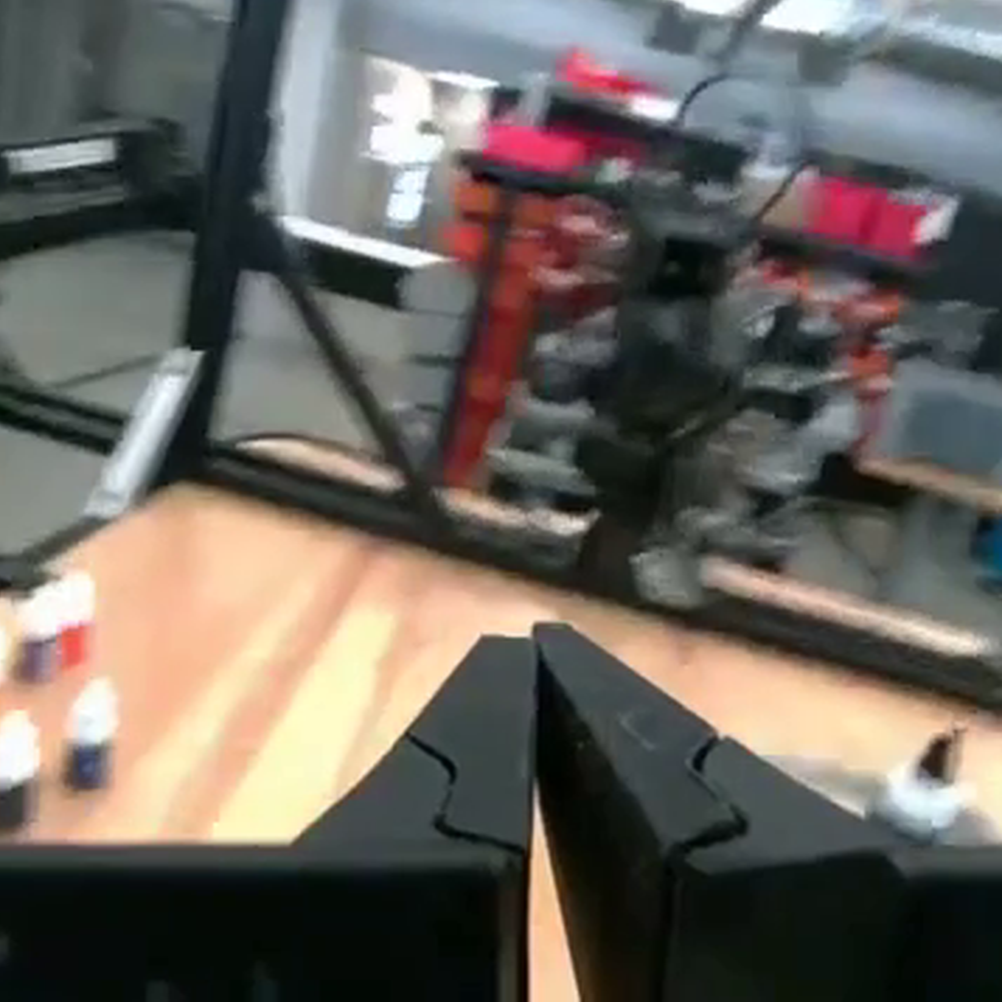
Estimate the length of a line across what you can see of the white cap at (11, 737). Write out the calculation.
Physical span ≈ 2.8 cm
Opposite edges: (11, 711), (11, 784)
Span in pixels = 784 - 711 = 73 px
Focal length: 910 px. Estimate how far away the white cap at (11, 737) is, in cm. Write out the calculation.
Distance from the camera = focal length · physical span / span in pixels = 910 · 2.8 / 73 = 34.9 cm
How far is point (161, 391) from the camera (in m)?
0.700
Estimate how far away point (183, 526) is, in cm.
67.4
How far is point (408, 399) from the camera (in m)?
2.891
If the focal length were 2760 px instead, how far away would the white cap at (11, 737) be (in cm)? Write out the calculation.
Distance from the camera = focal length · physical span / span in pixels = 2760 · 2.8 / 73 = 105.9 cm
